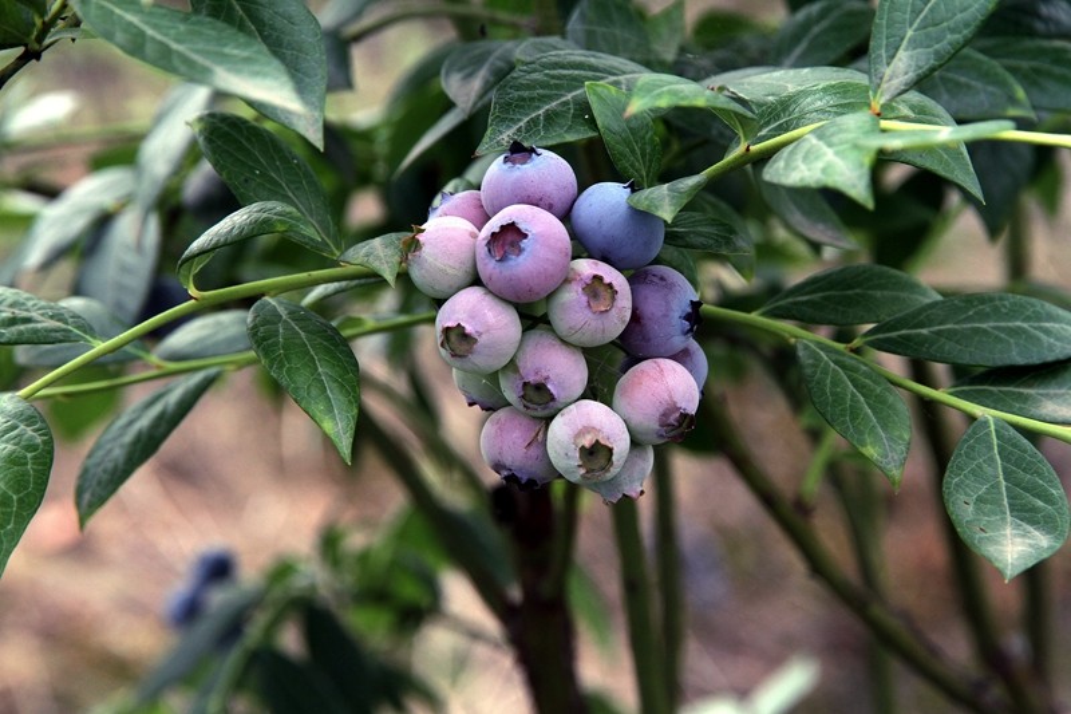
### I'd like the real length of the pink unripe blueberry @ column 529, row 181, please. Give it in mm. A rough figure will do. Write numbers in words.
Fourteen millimetres.

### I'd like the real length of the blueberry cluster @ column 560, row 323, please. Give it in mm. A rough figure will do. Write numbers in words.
Fifty-four millimetres.

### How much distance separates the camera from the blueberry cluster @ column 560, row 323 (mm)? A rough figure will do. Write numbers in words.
Two hundred fifty-six millimetres.

